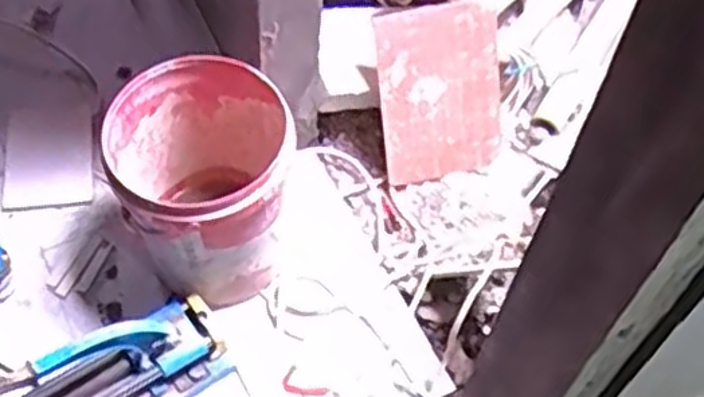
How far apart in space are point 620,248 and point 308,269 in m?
0.984

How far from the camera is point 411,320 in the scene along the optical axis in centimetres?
165.4

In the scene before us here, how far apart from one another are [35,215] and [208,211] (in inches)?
22.99

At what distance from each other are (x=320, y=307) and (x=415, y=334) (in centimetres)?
18.6

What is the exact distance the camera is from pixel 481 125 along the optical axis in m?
1.870

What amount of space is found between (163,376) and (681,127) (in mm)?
1076

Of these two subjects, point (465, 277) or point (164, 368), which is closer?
point (164, 368)

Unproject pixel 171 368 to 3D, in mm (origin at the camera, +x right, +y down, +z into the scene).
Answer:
(-318, 299, 1501)

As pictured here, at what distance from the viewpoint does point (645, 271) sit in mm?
760

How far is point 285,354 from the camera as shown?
159.6cm

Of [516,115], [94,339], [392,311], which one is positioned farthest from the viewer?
[516,115]

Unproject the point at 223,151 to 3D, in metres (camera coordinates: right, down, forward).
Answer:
(-0.248, -0.091, 1.674)

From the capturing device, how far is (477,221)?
6.105 ft

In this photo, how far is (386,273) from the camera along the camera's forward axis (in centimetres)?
171.2

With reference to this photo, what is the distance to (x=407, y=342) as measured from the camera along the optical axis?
5.326 ft

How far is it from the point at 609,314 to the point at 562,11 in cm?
143.9

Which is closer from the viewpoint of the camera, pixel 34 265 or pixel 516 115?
pixel 34 265

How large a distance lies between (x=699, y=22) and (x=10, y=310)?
1.415 m

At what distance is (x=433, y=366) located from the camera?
5.241 ft

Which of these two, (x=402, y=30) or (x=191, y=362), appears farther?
(x=402, y=30)

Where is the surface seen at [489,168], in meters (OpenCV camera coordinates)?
(0.288, -0.060, 1.920)

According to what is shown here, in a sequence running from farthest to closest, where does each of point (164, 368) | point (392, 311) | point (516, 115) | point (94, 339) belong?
point (516, 115), point (392, 311), point (164, 368), point (94, 339)

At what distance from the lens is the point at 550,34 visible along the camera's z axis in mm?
2127
